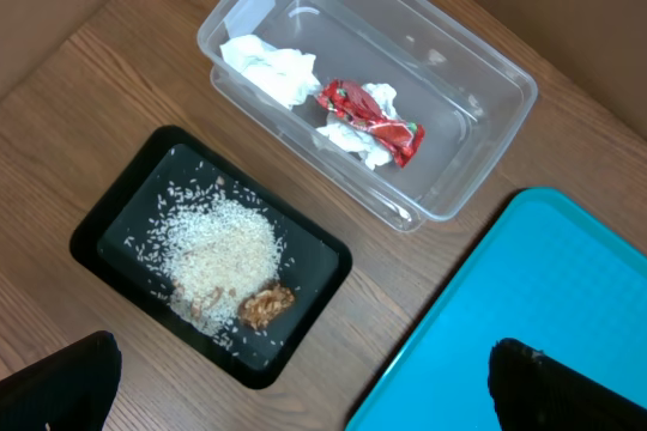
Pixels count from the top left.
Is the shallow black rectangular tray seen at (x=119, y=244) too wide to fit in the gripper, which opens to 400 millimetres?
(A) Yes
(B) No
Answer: (B) No
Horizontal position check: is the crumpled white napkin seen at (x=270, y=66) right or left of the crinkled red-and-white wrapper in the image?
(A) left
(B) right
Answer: (A) left
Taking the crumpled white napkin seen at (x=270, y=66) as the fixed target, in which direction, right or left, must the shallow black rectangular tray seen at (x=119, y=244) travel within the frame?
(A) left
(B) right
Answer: (B) right
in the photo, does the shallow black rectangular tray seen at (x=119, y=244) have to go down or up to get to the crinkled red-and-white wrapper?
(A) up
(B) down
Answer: (A) up
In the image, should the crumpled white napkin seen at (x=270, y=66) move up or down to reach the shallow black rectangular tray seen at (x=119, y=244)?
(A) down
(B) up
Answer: (A) down
